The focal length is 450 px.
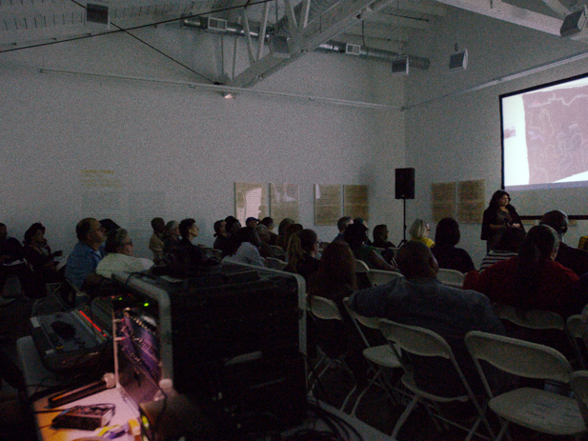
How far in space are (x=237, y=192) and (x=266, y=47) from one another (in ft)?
8.82

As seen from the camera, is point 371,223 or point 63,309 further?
point 371,223

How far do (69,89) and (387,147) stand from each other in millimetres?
6238

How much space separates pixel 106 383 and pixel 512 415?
1453 mm

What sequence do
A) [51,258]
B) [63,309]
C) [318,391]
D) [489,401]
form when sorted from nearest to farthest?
[489,401] < [318,391] < [63,309] < [51,258]

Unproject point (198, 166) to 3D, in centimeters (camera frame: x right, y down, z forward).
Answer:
(-169, -96, 784)

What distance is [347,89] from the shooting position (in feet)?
30.4

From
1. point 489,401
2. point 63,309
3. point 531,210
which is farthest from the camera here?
point 531,210

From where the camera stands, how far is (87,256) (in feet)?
11.2

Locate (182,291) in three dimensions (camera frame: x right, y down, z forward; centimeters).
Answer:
(-25, 16, 101)

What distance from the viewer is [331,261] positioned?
2.79 metres

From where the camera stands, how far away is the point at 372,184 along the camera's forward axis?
9.63 m

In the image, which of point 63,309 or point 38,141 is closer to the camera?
point 63,309

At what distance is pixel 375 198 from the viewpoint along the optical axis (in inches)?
380

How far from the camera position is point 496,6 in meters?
5.47

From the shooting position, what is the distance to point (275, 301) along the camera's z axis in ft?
3.70

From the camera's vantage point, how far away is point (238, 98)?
322 inches

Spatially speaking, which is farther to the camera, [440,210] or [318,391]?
[440,210]

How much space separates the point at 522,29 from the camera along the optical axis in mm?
7347

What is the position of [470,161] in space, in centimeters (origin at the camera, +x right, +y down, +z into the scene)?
(324, -109, 823)

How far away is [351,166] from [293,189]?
1508mm

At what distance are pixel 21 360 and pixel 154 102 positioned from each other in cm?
646

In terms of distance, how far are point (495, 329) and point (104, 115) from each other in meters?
6.82
